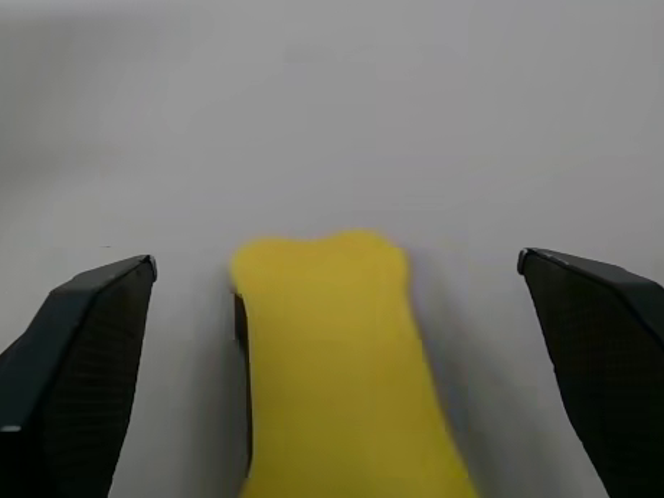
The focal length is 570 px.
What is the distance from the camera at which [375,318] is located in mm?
117

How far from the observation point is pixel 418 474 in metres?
0.096

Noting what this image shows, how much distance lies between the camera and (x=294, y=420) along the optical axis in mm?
101

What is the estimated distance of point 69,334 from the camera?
6.6 centimetres

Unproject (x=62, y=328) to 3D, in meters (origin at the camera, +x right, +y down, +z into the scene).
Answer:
(-0.033, 0.010, 0.067)

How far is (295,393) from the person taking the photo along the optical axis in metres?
0.104

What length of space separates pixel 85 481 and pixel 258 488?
0.032 meters

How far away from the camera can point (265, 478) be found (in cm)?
9.4

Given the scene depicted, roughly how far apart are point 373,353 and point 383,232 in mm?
44

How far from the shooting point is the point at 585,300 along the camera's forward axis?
84 mm

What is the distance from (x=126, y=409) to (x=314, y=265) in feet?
0.175

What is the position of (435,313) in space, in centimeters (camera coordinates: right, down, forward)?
(2.3, 1.4, 13.3)

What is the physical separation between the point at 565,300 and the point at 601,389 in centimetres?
1.4

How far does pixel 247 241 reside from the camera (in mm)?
145

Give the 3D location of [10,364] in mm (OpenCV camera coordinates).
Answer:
(-37, 13, 62)

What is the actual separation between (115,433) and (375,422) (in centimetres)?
4.4

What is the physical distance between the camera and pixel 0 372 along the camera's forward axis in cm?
6.1
